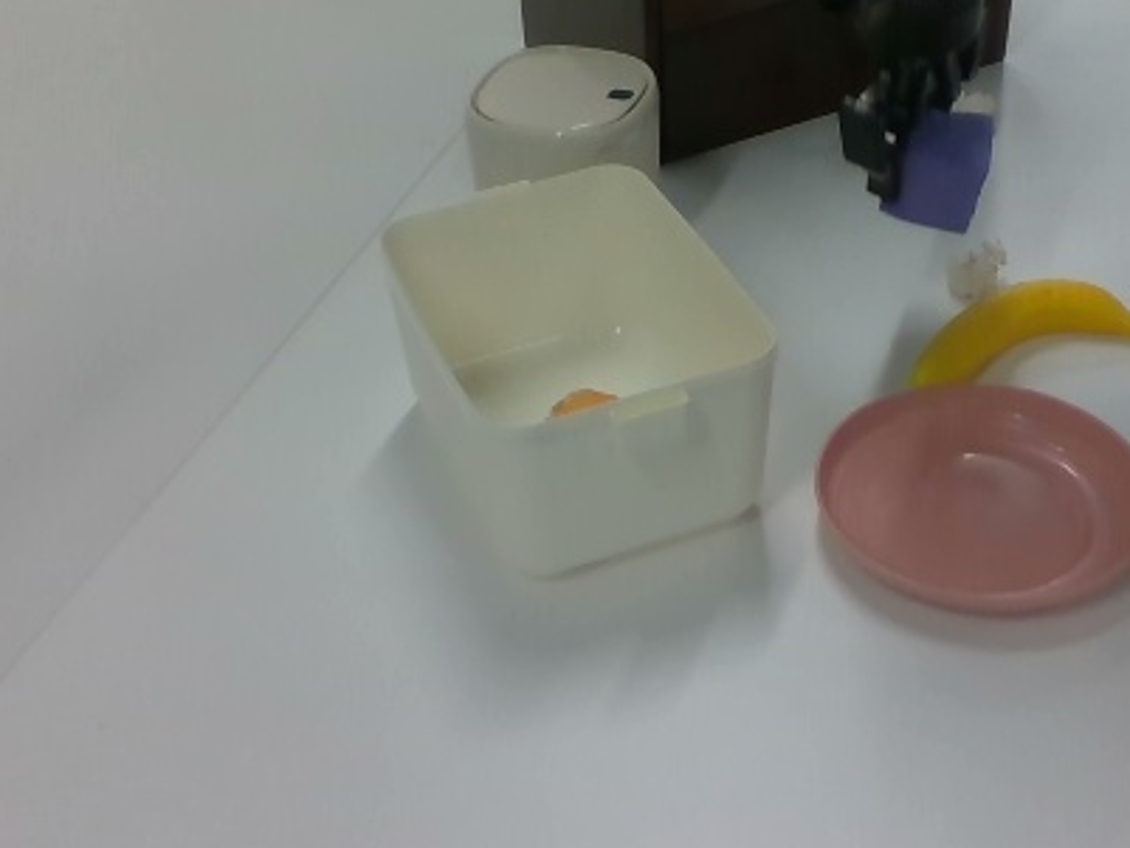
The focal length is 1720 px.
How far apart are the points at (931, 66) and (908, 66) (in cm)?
3.3
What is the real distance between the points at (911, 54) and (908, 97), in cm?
4.2
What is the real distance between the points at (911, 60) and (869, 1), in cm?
4.7
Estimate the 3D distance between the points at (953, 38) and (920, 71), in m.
0.042
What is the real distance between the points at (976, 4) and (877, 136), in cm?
9.8
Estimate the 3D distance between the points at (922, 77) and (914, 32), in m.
0.048
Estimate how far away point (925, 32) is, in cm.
102.1
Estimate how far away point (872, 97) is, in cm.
105.1
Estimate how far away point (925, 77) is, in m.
1.063
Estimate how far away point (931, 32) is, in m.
1.022
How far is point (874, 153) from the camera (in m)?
1.069
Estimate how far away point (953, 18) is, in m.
1.016
